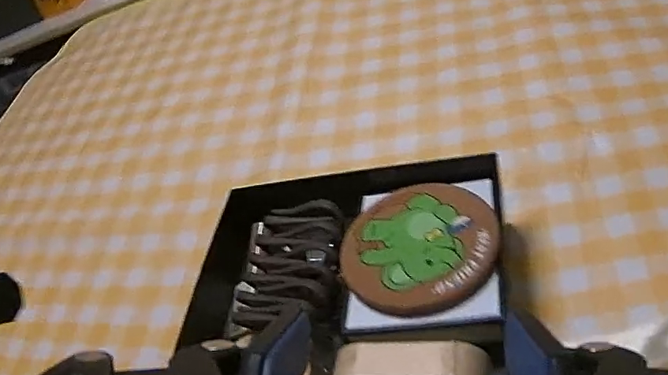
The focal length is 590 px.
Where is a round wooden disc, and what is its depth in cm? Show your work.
Position in the image: (419, 249)
Opposite edges: (355, 293), (490, 205)
Size in pixels = √((490 - 355)² + (293 - 205)²) = 161 px
True size ≈ 9.8 cm
Distance = focal length · true size / size in pixels = 590 · 9.8 / 161 = 35.9 cm
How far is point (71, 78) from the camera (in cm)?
72.1
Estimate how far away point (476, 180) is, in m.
0.394
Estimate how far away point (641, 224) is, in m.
0.391
